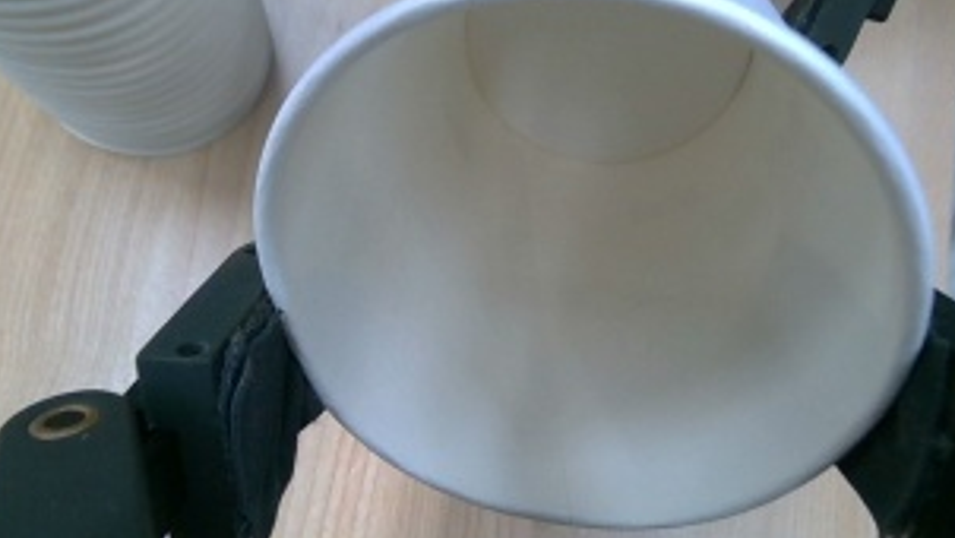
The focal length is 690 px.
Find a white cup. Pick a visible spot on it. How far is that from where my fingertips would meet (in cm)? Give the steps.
Where the fingertips would meet: at (535, 311), depth ≈ 11.4 cm
White cup: at (592, 226), depth ≈ 11.8 cm
Forward = object depth - fingertip depth = 11.8 - 11.4 = 0.4 cm
Right of the fingertips ≈ 1.0 cm
Down from the fingertips ≈ -1.4 cm
Total distance = √(forward² + right² + down²) = √(0.4² + 1.0² + (-1.4)²) = 1.8 cm
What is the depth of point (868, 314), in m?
0.073
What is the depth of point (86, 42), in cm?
14.4
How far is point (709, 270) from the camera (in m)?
0.100
